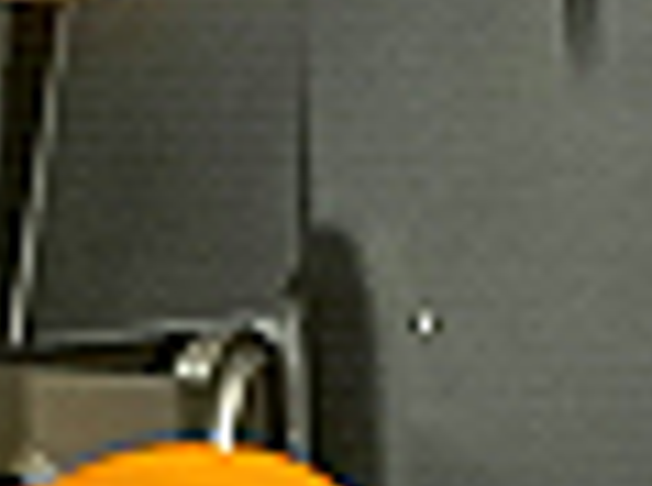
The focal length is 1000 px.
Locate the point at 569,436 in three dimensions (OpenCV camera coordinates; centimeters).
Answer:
(9.8, 7.9, 40.8)

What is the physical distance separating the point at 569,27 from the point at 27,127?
1.031ft

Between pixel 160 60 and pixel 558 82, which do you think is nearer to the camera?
pixel 558 82

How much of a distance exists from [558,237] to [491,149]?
0.168ft

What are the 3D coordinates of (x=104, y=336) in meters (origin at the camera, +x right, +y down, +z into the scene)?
(-0.119, 0.051, 0.532)

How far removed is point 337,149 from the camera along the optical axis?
18.85 inches

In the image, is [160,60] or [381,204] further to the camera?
[160,60]

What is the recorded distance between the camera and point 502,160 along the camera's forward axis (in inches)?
17.80

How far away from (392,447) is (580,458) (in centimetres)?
7.7

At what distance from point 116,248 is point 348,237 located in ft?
0.501

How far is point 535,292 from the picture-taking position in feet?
1.411

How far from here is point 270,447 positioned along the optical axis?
1.459ft

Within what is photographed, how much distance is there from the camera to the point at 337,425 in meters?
0.433

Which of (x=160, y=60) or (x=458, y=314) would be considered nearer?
(x=458, y=314)

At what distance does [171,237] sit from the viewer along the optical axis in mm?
536

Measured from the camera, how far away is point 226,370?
1.483 feet

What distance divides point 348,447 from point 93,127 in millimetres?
265

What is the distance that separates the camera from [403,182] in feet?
1.518

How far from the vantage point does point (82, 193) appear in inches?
22.47

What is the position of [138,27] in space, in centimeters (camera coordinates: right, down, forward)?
(-11.2, -12.8, 59.7)

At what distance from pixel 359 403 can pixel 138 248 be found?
172 mm
